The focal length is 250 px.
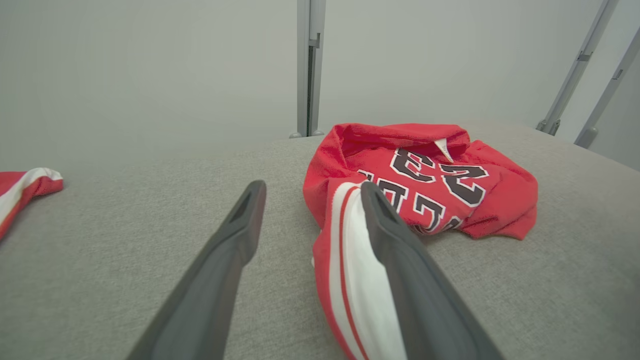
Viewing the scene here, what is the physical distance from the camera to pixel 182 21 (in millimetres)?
503

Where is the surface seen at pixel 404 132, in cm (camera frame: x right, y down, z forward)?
(8.8, -5.0, 25.7)

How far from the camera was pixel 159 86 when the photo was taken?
554 mm

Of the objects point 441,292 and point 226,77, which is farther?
point 226,77

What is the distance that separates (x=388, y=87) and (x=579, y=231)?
1.933 ft

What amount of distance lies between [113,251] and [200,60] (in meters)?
0.491

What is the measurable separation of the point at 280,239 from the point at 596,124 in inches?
51.96

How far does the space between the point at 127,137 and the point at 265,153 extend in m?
0.450

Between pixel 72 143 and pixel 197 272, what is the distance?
29.25 inches

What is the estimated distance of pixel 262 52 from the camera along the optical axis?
58.3 cm

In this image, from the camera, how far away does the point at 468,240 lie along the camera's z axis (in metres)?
0.231

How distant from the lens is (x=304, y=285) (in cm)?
18.7

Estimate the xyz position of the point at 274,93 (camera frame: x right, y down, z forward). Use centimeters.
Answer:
(-11.9, -22.6, 64.5)

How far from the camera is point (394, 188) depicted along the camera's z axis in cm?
20.5

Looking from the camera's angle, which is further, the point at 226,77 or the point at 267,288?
the point at 226,77

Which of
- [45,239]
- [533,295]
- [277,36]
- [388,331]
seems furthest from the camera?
[277,36]

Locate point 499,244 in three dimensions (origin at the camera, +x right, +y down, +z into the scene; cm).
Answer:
(16.7, 6.0, 22.9)

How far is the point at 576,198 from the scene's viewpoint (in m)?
0.300

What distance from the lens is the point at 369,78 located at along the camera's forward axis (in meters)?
0.701

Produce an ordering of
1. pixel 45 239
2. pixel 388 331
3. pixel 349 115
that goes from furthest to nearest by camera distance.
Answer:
pixel 349 115 → pixel 45 239 → pixel 388 331

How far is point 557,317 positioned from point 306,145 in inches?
13.30

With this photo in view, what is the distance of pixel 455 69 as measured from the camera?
2.515ft

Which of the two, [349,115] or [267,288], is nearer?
[267,288]
